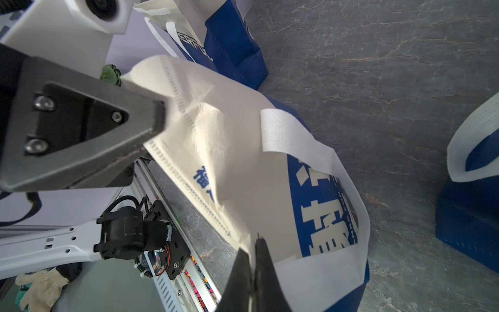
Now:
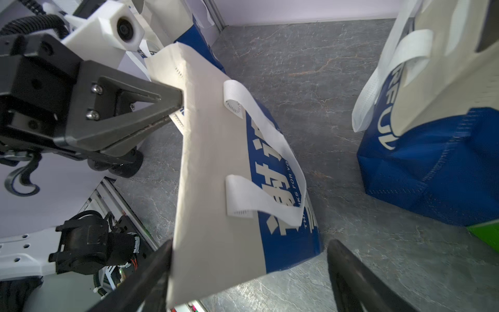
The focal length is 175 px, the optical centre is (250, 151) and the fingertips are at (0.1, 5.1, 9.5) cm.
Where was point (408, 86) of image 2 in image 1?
out of view
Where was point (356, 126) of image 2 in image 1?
[454, 170]
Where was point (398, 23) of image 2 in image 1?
out of view
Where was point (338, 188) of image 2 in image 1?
[396, 222]
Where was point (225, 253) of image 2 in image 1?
out of view
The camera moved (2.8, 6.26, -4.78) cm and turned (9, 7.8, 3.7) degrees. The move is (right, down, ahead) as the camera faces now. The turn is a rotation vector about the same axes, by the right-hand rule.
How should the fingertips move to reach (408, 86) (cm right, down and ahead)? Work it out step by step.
Match in image 1: out of view, so can't triangulate
Depth ≈ 14.1 cm
Right of the camera ≈ 12.8 cm
Down from the camera ≈ -4.9 cm
Offset = (right, down, depth) − fingertips = (12.8, -4.9, 14.1) − (0.1, 5.1, 9.5) = (12.7, -10.0, 4.6) cm
Would the fingertips close on that exact spot? no
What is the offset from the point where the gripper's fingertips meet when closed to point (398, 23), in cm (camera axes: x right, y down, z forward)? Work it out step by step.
Match in image 1: out of view, so can't triangulate
Depth ≈ 18.7 cm
Right of the camera ≈ 15.8 cm
Down from the camera ≈ -12.8 cm
Offset = (right, down, depth) − fingertips = (15.8, -12.8, 18.7) − (0.1, 5.1, 9.5) = (15.7, -17.9, 9.2) cm
Would the fingertips close on that exact spot? no
